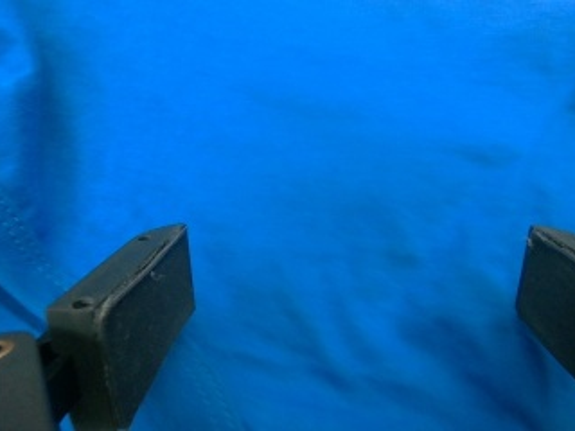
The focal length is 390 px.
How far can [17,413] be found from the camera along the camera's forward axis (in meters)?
0.05

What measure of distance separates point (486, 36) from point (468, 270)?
11.2 cm

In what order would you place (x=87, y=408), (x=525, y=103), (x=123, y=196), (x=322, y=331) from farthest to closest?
(x=525, y=103)
(x=123, y=196)
(x=322, y=331)
(x=87, y=408)

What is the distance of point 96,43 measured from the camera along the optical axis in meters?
0.16

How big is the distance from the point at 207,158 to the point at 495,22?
135mm

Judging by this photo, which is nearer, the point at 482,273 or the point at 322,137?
the point at 482,273

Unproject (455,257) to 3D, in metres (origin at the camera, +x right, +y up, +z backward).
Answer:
(0.044, -0.011, -0.099)

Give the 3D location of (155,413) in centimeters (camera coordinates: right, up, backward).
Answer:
(-2.8, -4.3, -8.7)

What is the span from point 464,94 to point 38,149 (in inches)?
5.65

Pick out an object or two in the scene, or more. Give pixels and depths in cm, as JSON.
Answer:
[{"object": "flat cloth", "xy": [342, 135], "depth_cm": 12.7}]

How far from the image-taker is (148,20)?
17.1cm

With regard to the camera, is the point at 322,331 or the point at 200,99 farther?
the point at 200,99

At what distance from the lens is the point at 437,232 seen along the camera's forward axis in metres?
0.10

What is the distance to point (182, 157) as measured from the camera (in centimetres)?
12.4

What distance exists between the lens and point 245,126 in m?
0.13

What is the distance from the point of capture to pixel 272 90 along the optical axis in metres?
0.14

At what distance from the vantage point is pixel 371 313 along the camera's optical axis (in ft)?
0.31

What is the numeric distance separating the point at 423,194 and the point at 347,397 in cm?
5.9
